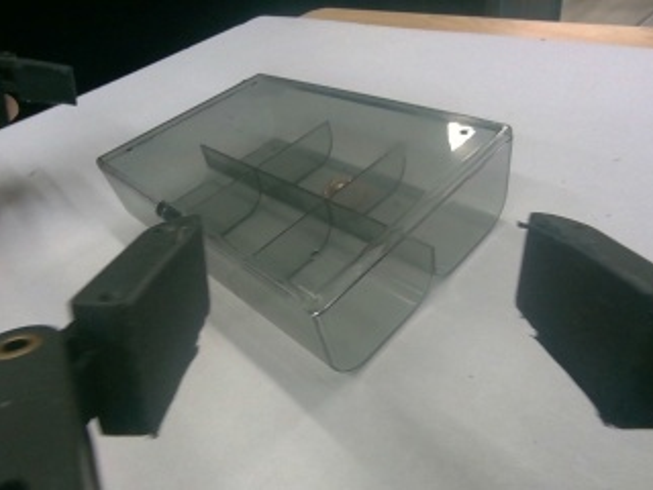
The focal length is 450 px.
Measure how far the surface at column 613, row 180 and the box near column 317, row 199 are from each other. Use a full sentence. -> distance from the surface at column 613, row 180 to the box near column 317, row 199 is roughly 0.151 m
Give me the difference in range between the surface at column 613, row 180 and the surface at column 280, row 425, the first being farther. Use a full sentence. -> Relative to the camera, the surface at column 613, row 180 is deeper than the surface at column 280, row 425 by 0.063 m.
depth from camera for the box near column 317, row 199
Use a full sentence. -> The z-distance from the camera to the box near column 317, row 199 is 0.218 m.
What is the true 3D distance from the surface at column 280, row 425 to the surface at column 368, row 466? Use a full sentence. -> A string stretched from the surface at column 280, row 425 to the surface at column 368, row 466 would measure 0.035 m.
